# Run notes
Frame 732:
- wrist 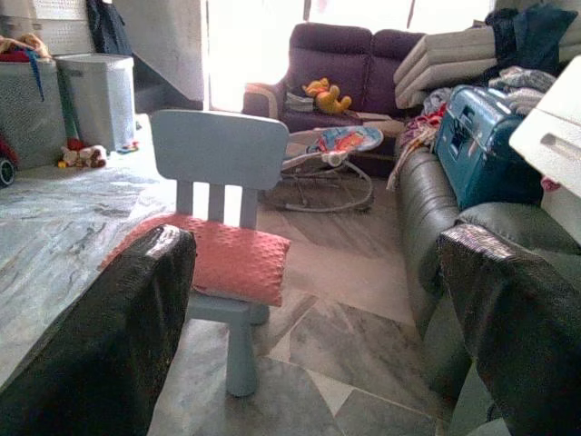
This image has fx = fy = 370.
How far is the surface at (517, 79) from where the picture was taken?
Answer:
1.121 m.
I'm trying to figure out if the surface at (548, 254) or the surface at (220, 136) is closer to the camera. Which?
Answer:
The surface at (548, 254).
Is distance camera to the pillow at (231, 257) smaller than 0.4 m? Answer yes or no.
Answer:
No.
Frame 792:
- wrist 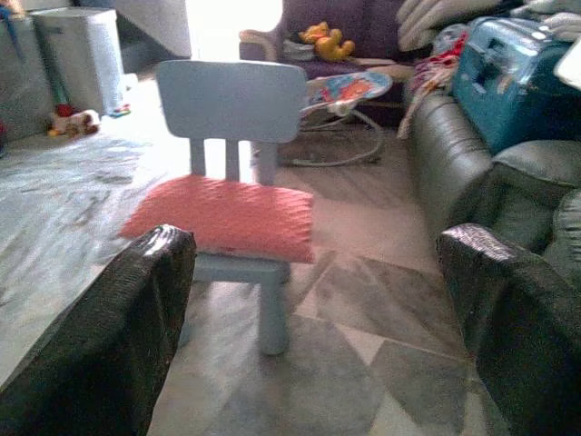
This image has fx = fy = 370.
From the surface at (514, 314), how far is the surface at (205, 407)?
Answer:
0.874 m.
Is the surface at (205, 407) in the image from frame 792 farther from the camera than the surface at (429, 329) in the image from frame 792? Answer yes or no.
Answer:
No.
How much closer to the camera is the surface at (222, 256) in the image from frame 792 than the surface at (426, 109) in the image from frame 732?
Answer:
0.906 m.
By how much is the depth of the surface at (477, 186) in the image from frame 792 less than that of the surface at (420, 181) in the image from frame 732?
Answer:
0.391 m.
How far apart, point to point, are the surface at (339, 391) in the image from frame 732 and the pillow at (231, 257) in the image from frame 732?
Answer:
0.459 m.
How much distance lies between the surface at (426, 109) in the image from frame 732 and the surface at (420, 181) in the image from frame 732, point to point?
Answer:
0.613 m.
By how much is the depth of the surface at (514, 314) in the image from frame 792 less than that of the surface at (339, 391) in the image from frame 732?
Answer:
0.889 m.
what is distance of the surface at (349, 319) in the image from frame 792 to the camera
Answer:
1.019 m.
